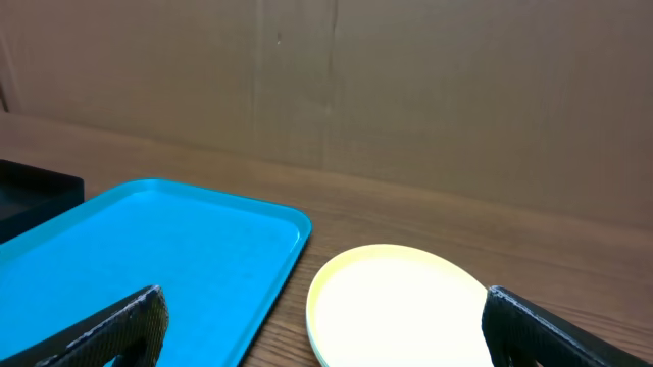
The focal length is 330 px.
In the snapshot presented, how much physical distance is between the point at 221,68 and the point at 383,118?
321 mm

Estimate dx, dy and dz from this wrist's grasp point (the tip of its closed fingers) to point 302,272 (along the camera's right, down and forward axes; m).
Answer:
(-0.024, 0.069, 0.286)

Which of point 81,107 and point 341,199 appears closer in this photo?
point 341,199

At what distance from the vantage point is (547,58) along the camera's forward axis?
1.627 ft

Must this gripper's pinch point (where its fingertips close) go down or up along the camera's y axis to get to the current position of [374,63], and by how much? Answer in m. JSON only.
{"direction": "up", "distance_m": 0.236}

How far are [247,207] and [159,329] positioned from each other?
1.329 feet

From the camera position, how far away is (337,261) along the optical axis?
0.36 meters

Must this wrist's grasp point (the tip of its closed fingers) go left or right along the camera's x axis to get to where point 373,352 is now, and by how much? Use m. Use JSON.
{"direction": "right", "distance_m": 0.044}

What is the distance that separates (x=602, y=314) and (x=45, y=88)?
109.7cm

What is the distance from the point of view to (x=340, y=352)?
0.927ft

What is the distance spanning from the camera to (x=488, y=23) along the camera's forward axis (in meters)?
0.50

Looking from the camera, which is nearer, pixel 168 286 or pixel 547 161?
pixel 168 286

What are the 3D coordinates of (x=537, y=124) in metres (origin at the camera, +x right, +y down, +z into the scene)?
(0.347, -0.093, 0.533)

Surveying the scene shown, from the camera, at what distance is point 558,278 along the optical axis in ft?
1.34

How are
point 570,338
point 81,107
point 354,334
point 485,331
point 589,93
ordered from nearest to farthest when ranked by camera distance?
point 570,338, point 485,331, point 354,334, point 589,93, point 81,107

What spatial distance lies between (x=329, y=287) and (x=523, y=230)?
0.35 meters

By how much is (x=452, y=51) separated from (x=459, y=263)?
33.0 centimetres

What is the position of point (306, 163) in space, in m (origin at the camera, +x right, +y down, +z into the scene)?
(-0.034, -0.037, 0.663)

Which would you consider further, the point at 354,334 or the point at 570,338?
the point at 354,334

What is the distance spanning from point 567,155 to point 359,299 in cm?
44.7

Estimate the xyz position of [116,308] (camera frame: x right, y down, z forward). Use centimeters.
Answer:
(-4.8, 2.9, 7.6)

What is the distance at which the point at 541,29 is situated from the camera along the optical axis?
0.48 m

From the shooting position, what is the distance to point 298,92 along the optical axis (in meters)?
0.61

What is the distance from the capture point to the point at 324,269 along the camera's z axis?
34.2 centimetres

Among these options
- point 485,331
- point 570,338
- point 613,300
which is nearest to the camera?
point 570,338

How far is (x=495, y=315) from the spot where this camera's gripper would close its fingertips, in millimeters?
47

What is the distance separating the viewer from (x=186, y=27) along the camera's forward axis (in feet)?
2.03
